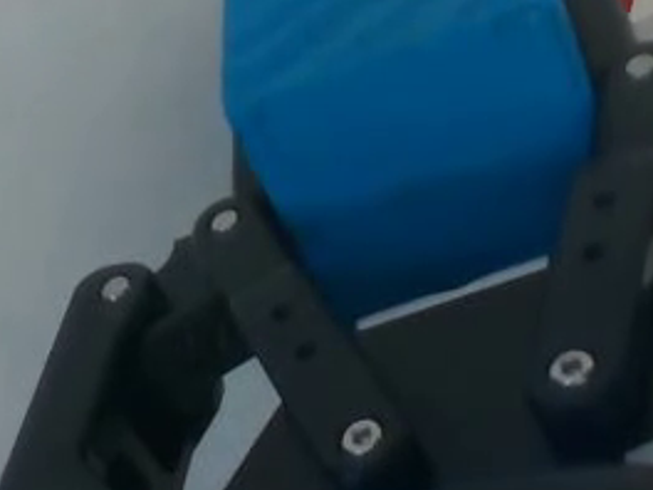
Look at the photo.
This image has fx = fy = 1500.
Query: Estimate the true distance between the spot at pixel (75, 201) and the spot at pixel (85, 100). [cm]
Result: 3.1 centimeters
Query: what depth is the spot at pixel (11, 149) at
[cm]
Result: 36.6 centimeters
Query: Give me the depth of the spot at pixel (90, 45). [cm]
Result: 34.6 centimeters
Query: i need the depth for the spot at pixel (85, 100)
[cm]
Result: 35.6 centimeters
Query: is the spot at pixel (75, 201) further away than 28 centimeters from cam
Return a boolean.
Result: true
